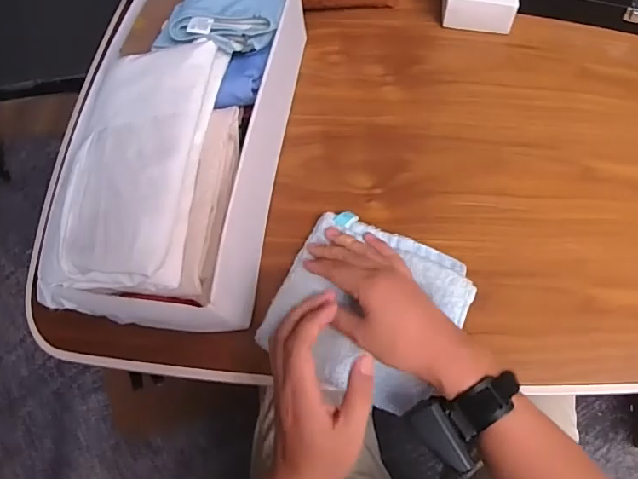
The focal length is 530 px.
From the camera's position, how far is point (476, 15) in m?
0.588

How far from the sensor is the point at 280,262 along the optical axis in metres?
0.556

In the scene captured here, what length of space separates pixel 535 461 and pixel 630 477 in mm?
1002

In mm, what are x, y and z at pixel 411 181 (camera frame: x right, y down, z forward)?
(101, -64, 569)

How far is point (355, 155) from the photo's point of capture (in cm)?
58.9

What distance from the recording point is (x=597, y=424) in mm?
1076

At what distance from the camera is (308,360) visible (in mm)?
386

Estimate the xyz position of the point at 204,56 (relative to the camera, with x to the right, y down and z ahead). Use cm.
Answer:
(-12.2, -17.6, 49.0)

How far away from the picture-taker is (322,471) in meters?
0.388

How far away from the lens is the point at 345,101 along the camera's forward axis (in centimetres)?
62.1

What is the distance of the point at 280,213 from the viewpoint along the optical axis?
57.2 cm

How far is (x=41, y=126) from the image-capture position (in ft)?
5.486

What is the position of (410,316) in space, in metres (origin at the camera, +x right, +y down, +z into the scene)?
(0.076, 0.064, 0.430)
